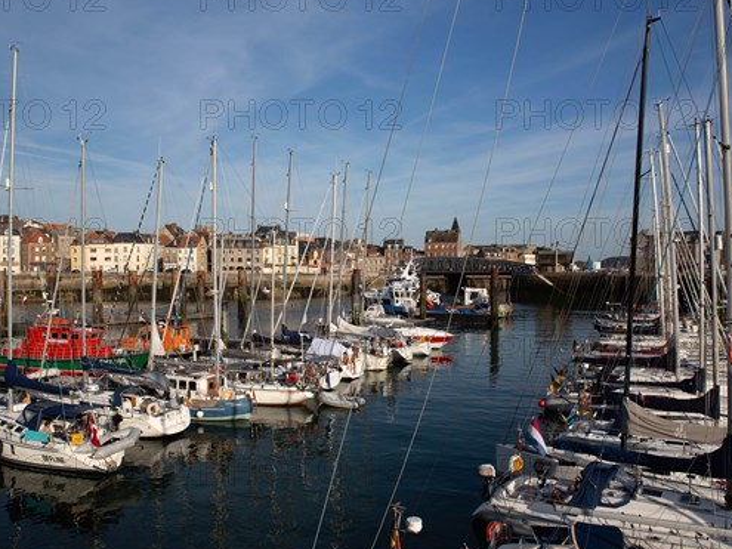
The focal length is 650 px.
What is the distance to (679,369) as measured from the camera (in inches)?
1240

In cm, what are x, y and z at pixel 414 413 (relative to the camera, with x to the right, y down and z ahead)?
(230, 657, 3098)

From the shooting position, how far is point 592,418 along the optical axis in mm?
24536

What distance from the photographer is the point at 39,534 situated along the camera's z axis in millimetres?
17173

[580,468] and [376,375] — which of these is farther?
[376,375]

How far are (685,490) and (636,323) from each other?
43.2m

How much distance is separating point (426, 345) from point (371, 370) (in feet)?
25.4

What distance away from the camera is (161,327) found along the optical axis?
42.7m

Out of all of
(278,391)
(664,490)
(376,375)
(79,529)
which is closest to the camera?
(664,490)

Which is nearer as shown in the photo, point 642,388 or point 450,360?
point 642,388

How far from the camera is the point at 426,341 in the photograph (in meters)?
52.5

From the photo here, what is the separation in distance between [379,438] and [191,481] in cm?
820

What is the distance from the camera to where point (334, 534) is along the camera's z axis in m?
17.2

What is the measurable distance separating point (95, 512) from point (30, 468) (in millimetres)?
4860

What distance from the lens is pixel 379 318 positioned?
5989 centimetres

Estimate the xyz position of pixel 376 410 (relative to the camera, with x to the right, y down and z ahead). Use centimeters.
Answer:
(50, 664, 3192)

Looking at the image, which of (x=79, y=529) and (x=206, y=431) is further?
(x=206, y=431)

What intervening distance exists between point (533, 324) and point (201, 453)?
53.2 metres

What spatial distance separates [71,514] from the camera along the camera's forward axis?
60.9 ft

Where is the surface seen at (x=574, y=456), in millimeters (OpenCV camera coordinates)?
(5766, 5039, 18305)

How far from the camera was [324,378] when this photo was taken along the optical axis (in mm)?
33896

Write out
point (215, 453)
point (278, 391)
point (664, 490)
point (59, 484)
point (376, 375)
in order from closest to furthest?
point (664, 490) < point (59, 484) < point (215, 453) < point (278, 391) < point (376, 375)

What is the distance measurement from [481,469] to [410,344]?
107 feet
